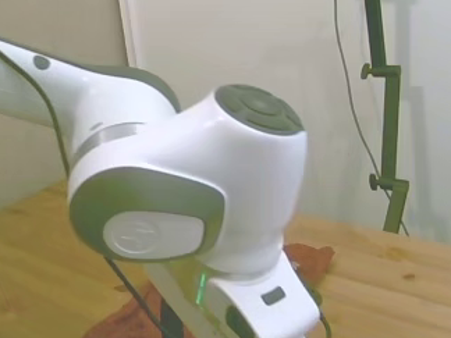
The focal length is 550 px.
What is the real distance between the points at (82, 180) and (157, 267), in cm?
20.7
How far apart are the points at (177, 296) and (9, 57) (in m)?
0.273
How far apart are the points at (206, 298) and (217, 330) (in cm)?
5.7
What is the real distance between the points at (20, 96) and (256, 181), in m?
0.203
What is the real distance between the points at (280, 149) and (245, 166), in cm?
2.7
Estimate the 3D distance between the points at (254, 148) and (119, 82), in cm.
14.3
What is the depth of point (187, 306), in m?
0.509
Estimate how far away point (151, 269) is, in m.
0.554
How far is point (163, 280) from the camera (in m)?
0.536
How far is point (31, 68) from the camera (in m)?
0.438
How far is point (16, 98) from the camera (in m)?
0.444
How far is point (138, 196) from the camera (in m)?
0.360
